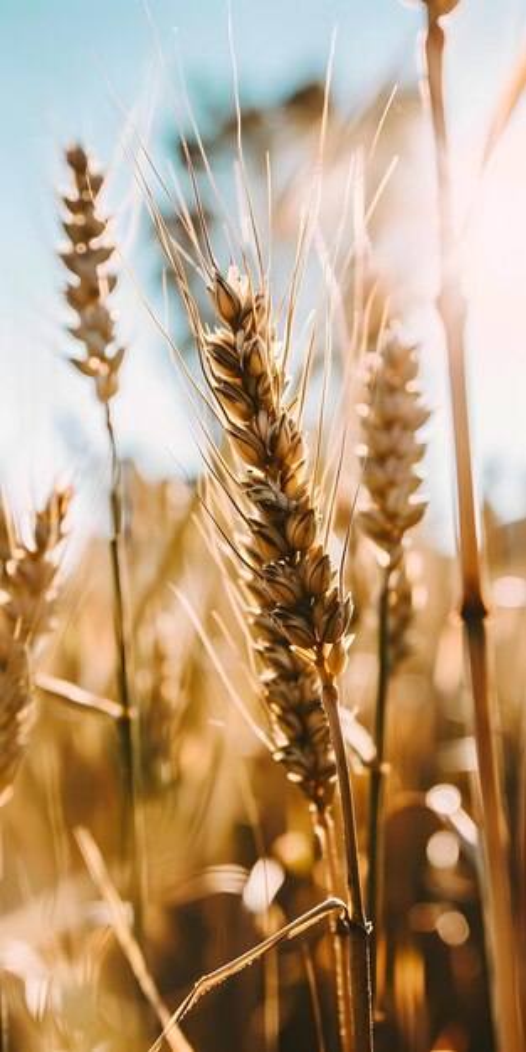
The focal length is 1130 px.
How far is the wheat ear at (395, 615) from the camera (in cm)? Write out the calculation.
Edge pixels: (399, 338), (375, 948)
True size ≈ 16.9 cm
Size in the image = √((399 - 375)² + (948 - 338)²) = 610 px
Depth = focal length × true size / size in the image = 1130 × 16.9 / 610 = 31.3 cm
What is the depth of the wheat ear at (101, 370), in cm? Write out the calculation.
Edge pixels: (66, 150), (141, 916)
True size ≈ 23.4 cm
Size in the image = √((141 - 66)² + (916 - 150)²) = 770 px
Depth = focal length × true size / size in the image = 1130 × 23.4 / 770 = 34.3 cm
